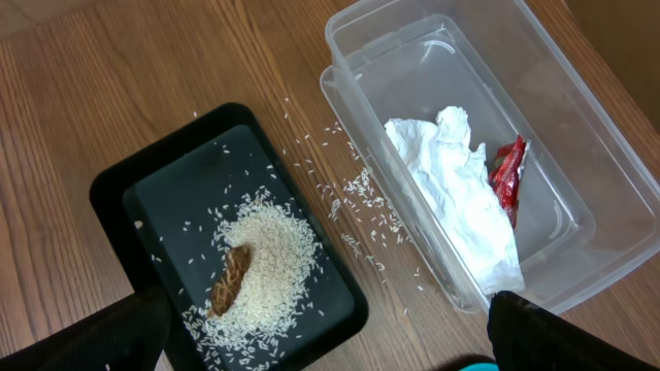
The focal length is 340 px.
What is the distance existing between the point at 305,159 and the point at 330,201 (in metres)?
0.057

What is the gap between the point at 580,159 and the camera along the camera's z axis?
0.346 m

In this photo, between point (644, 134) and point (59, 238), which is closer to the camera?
point (59, 238)

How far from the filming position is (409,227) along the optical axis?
1.238ft

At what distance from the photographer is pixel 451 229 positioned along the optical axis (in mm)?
331

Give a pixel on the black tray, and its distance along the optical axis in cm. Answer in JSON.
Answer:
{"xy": [156, 175], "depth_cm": 38.0}

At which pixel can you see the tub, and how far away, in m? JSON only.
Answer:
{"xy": [361, 40], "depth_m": 0.374}

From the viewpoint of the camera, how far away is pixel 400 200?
381 millimetres

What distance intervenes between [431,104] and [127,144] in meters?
0.363

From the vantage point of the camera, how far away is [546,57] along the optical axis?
32.2 cm

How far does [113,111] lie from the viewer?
0.397 meters

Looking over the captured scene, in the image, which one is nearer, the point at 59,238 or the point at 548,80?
the point at 548,80

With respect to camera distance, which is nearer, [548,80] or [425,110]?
[548,80]

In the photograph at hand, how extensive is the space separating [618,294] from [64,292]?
60.7 centimetres

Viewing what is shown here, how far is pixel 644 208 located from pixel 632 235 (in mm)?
26

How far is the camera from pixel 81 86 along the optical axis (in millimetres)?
403

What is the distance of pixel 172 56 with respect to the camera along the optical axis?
0.414 meters

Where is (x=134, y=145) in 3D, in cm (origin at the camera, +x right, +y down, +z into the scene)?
(-22.9, -4.8, 38.8)

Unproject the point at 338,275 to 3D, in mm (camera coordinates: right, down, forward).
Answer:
(8, 96, 363)
